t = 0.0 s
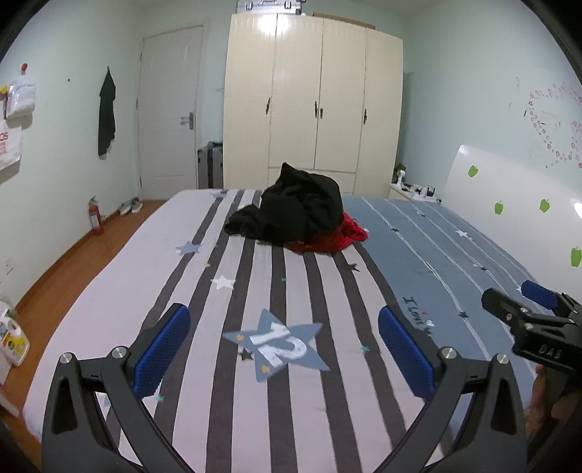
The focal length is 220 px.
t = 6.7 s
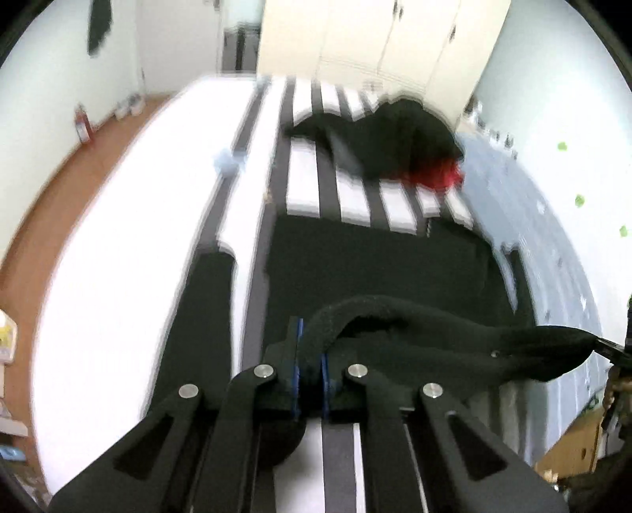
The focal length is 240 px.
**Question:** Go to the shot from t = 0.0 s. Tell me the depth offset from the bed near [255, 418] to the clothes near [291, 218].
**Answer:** 46.8 centimeters

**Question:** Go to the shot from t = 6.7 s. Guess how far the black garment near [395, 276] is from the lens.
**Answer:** 36.2 centimeters

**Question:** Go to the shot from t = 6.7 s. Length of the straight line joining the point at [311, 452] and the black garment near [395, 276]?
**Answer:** 27.5 centimeters

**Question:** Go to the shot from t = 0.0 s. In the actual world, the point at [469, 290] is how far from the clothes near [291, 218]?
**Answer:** 74.4 centimeters

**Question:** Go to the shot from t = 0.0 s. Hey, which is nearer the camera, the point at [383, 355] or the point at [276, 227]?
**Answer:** the point at [383, 355]

